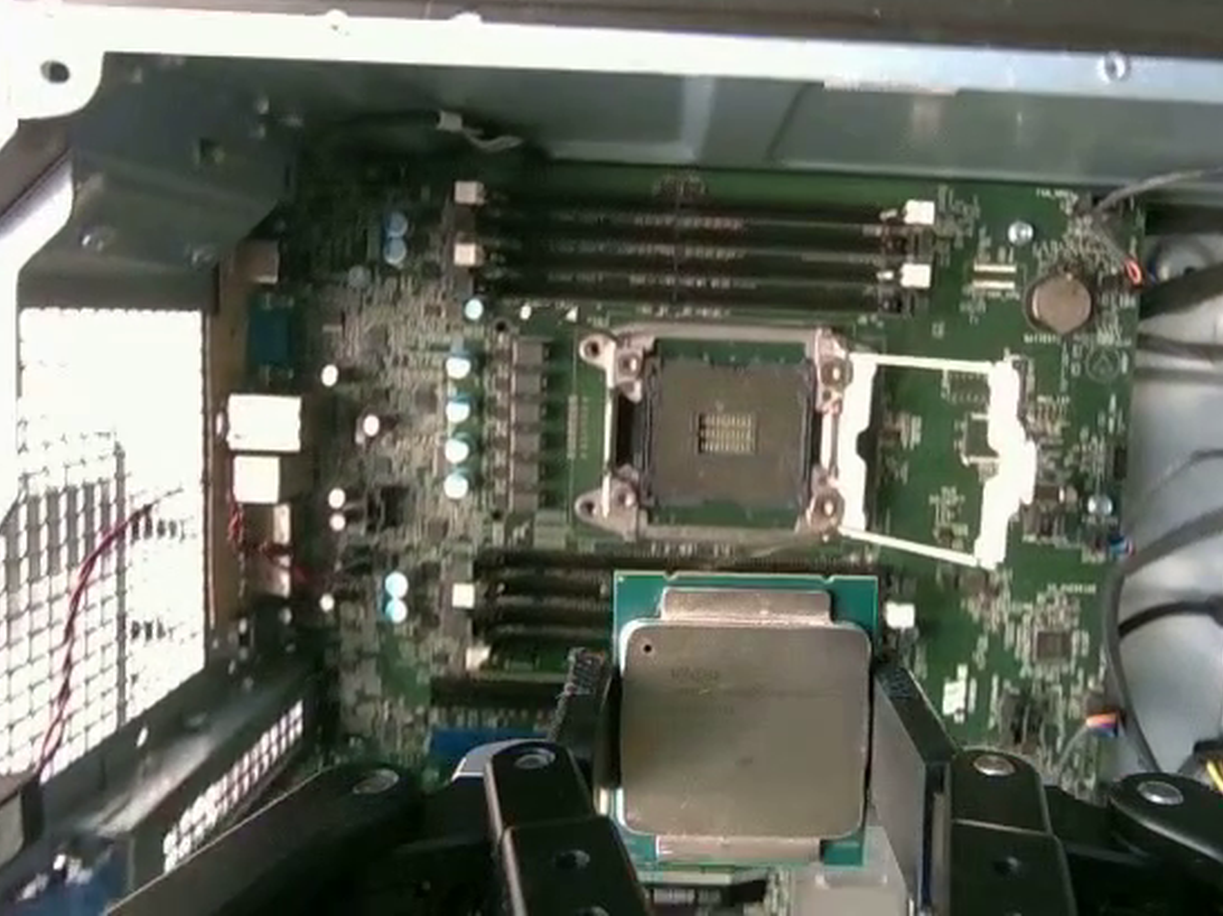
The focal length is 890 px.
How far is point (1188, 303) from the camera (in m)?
0.32
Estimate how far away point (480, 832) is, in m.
0.10
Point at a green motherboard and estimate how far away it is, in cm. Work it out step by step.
Position in the image: (605, 368)
Edges: (321, 457), (1123, 466)
Span in the image = √((1123 − 321)² + (466 − 457)²) = 802 px
Physical span ≈ 28.3 cm
Depth = focal length × physical span ÷ span in the image = 890 × 28.3 ÷ 802 = 31.4 cm
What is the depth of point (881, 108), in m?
0.22
